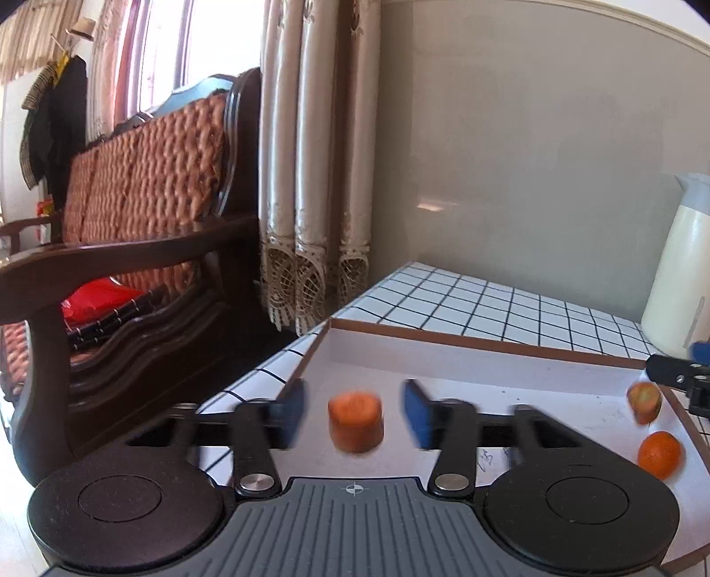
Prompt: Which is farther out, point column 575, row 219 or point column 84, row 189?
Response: Point column 84, row 189 is further.

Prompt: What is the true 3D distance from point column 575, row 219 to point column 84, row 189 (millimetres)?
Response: Estimated: 1768 mm.

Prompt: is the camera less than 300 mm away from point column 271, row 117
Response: no

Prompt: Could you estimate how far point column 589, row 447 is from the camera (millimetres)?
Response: 63 mm, roughly.

